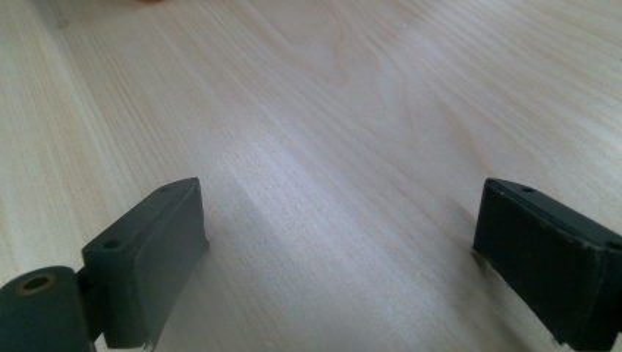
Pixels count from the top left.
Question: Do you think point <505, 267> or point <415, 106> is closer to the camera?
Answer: point <505, 267>

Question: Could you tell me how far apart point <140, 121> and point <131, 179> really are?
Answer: 3.4 centimeters

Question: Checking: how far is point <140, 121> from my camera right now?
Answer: 15.7 centimeters

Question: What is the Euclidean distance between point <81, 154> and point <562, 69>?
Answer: 24.2 centimeters

